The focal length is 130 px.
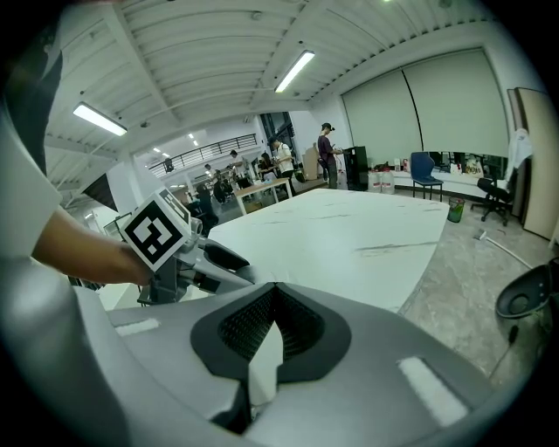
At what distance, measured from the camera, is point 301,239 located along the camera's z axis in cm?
32.9

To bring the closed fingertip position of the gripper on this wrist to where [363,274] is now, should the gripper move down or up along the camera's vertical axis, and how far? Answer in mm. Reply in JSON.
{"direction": "down", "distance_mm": 33}

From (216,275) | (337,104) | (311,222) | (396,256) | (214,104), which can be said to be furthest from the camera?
(337,104)

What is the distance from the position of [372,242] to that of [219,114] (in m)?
4.009

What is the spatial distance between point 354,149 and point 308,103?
2.592 m

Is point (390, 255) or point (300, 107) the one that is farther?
point (300, 107)

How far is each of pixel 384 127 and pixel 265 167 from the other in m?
3.220

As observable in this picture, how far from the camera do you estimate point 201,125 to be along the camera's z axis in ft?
8.807

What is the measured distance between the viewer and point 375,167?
2755 millimetres

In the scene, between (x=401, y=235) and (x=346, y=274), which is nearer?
(x=346, y=274)

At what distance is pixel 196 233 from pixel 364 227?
0.353m

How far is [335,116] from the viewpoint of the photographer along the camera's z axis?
3.019 metres

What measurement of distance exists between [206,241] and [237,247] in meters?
0.175

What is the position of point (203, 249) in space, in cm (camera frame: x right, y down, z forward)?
(-12.6, 5.0, 20.2)

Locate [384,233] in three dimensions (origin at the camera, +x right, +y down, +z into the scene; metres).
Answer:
(0.234, 0.031, 0.246)

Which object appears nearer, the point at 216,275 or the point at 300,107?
the point at 216,275

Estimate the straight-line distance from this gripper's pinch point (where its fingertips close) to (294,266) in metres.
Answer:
0.146

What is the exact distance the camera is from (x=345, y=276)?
0.614ft

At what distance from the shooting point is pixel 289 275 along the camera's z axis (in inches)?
8.83

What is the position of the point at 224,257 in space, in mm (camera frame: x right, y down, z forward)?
(-103, 71, 234)

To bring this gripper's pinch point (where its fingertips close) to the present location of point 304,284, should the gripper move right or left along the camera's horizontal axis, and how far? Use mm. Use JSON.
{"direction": "right", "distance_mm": 48}

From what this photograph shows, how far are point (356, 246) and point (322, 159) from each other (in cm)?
291.3

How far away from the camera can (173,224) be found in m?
0.121

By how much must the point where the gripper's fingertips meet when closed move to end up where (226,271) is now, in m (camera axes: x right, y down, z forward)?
(-0.064, 0.019, 0.060)

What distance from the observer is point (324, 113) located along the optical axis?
129.52 inches

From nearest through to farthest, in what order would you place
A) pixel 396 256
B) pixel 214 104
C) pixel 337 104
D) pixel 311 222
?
1. pixel 396 256
2. pixel 311 222
3. pixel 214 104
4. pixel 337 104

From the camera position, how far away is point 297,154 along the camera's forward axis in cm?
524.5
